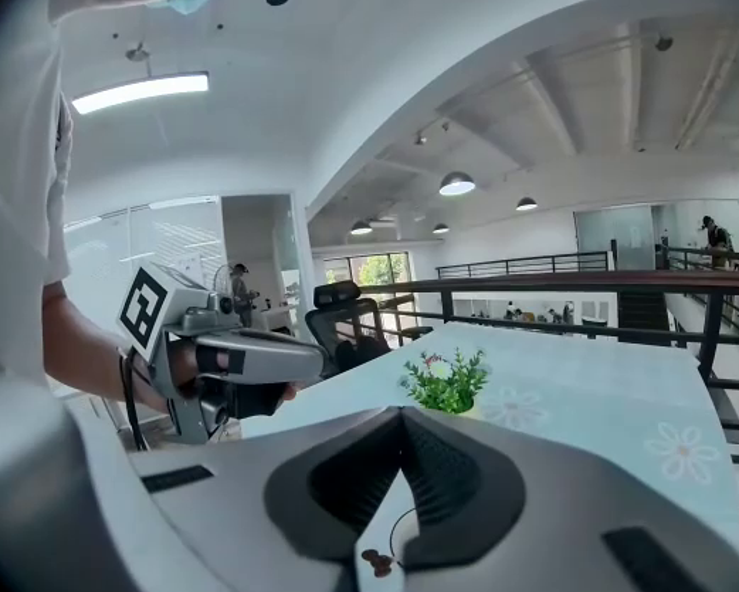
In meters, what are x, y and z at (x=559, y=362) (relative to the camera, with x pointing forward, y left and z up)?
(0.475, -0.559, -0.203)

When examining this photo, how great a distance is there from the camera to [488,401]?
1.419 ft

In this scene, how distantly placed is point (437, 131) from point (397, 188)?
7.174 feet

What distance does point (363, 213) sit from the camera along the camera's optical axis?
5.819 m

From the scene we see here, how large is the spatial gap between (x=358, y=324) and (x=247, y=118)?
10.415 feet

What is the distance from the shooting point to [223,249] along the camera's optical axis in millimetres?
2326

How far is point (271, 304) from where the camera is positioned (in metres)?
4.643

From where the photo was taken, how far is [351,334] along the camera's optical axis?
4.956 ft

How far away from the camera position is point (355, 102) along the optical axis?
163.4 cm

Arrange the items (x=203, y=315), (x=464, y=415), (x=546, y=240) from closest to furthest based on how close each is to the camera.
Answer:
(x=203, y=315) → (x=464, y=415) → (x=546, y=240)

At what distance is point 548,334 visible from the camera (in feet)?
2.199

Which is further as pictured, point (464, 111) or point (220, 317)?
point (464, 111)

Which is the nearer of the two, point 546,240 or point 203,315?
point 203,315

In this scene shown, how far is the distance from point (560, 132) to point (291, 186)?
17.788 feet

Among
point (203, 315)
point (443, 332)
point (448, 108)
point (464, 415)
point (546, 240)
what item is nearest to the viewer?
point (203, 315)

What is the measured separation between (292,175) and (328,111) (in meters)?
0.958

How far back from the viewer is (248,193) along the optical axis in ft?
7.994

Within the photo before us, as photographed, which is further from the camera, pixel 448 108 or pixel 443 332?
pixel 448 108

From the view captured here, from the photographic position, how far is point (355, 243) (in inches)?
229.86

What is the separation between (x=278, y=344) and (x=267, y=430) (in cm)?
48.4

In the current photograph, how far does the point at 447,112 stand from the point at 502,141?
1.742 meters

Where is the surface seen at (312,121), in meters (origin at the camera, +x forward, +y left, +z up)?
(2.514, 0.861, 2.422)

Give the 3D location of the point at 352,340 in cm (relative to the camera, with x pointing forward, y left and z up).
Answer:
(149.3, 12.2, -30.8)
